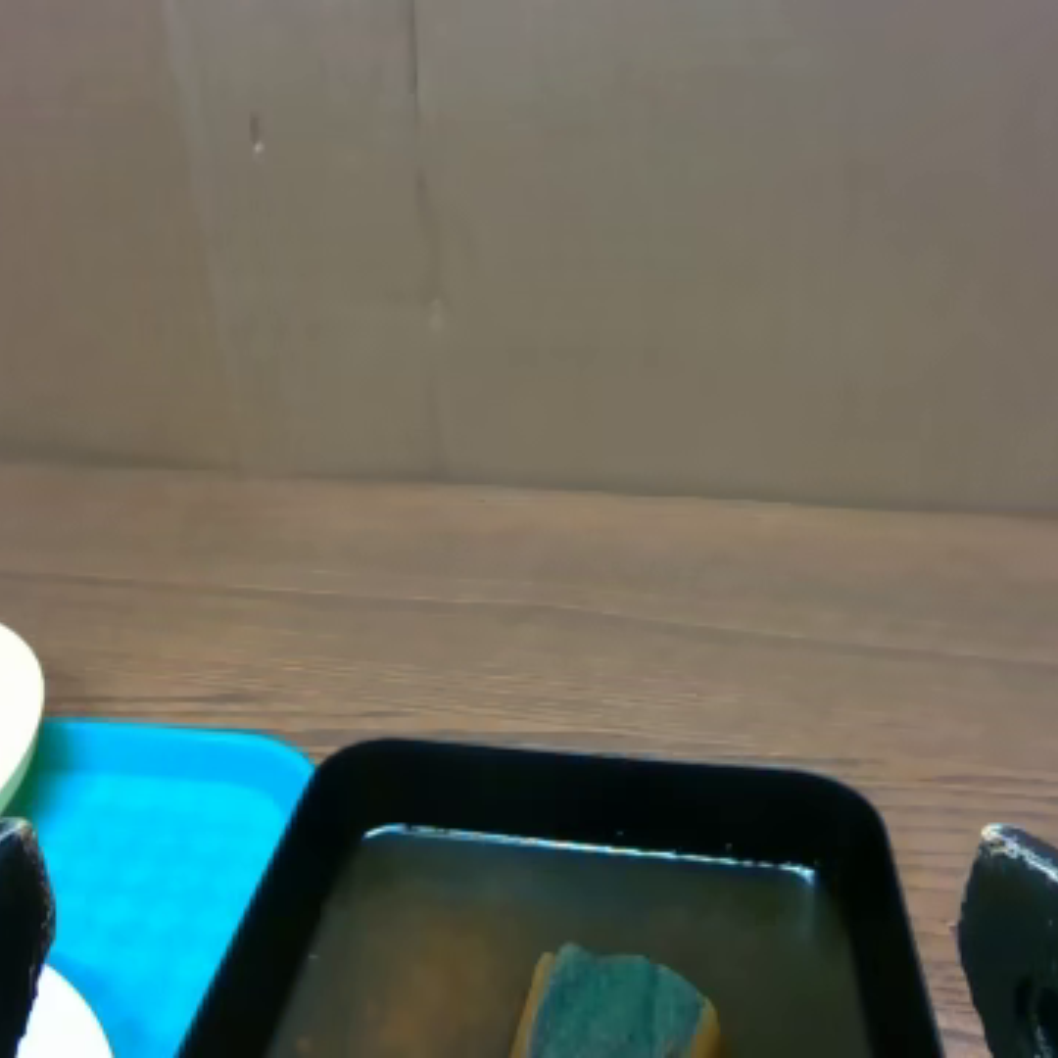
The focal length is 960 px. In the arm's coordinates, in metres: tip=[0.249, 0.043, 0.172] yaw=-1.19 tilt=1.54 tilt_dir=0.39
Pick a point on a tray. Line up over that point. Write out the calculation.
Tray: pixel (471, 853)
Where the gripper would land: below the picture
Error right in the picture ≈ -0.016 m
Error up in the picture ≈ 0.182 m
Picture right, in the arm's axes = (cos(yaw), sin(yaw)) = (cos(-1.19), sin(-1.19)) = (0.372, -0.928)
Picture up, in the arm's axes = (-sin(yaw), cos(yaw)) = (0.928, 0.372)
Move = error right · picture right + error up · picture up = -0.016 · (0.372, -0.928) + 0.182 · (0.928, 0.372) = (0.163, 0.083) m
Goal = tip + move = (0.249, 0.043) + (0.163, 0.083) = (0.412, 0.126) m
Distance to move = √(0.163² + 0.083²) = 0.183 m
Lined up before the move (within 0.02 m)? 0.183 ≥ 0.02, so no
